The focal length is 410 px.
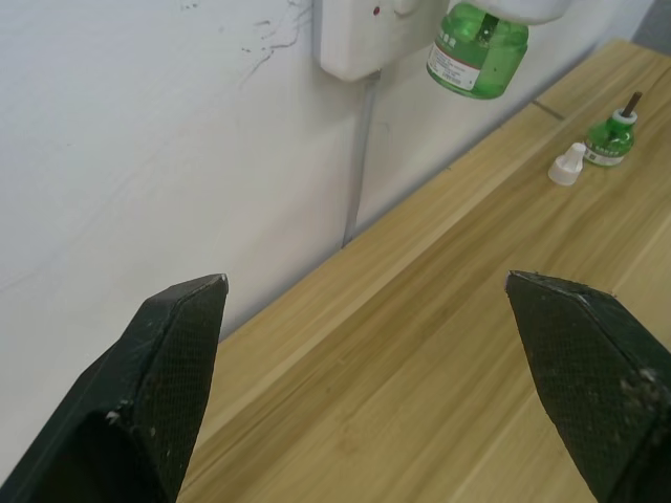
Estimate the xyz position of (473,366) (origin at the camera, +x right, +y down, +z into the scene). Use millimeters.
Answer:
(108, 92, 328)

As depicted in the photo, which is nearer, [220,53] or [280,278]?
[220,53]

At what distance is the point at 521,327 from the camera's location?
9.7cm

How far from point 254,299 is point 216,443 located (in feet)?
0.369

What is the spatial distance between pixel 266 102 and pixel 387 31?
0.072 metres

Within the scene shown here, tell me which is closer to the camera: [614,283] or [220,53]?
[220,53]

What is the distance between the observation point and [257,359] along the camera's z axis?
336mm

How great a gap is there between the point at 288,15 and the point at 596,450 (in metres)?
0.206

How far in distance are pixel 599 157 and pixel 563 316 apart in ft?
1.442

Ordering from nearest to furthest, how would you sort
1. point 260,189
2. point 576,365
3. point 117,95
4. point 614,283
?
1. point 576,365
2. point 117,95
3. point 260,189
4. point 614,283

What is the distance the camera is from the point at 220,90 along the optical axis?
0.650 ft

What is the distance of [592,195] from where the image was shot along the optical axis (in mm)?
426

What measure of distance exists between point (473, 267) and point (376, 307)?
0.325 ft

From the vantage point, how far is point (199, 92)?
19.1 cm

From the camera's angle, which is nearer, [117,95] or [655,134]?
[117,95]

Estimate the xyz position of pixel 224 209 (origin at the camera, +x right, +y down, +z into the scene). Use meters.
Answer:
(-0.068, -0.025, 0.250)

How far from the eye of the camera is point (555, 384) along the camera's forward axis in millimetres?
81

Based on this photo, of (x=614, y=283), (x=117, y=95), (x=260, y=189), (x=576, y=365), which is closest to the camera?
(x=576, y=365)

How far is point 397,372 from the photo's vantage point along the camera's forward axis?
0.327m

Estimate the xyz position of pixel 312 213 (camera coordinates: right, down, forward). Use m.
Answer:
(-0.019, -0.029, 0.322)

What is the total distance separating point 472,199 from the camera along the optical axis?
1.409 ft

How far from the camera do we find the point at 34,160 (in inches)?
6.15

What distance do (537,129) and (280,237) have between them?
0.358m
